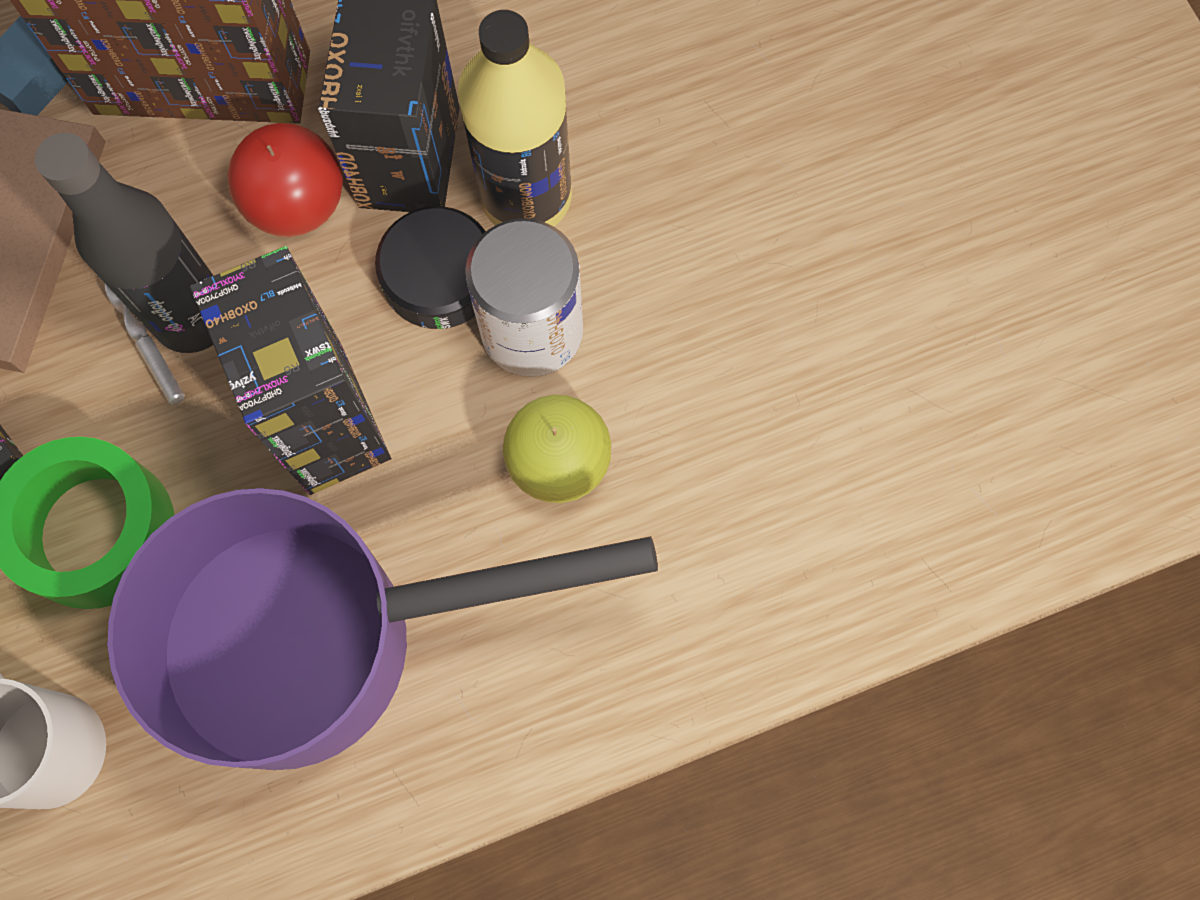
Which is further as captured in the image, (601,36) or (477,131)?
(601,36)

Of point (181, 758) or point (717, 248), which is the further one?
point (717, 248)

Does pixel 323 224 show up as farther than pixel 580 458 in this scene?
Yes

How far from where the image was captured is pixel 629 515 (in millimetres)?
898

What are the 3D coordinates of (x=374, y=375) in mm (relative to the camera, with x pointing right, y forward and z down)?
(-163, 930, -54)

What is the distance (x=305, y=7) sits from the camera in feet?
3.340

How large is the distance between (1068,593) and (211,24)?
0.698m

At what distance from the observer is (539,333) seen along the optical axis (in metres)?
0.847

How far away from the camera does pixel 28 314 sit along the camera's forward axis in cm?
92.2

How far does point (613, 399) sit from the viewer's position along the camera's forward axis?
922mm

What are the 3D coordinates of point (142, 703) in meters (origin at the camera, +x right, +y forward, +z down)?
(-0.281, 0.792, 0.156)

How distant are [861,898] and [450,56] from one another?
4.028ft

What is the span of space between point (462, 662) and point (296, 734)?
0.388 ft

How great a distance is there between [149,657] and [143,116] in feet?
1.390

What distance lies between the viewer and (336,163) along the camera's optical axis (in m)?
0.927

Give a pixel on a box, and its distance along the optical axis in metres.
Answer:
[391,102], 0.835 metres

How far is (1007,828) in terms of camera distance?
1.725 metres

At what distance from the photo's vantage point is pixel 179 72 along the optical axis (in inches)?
36.55
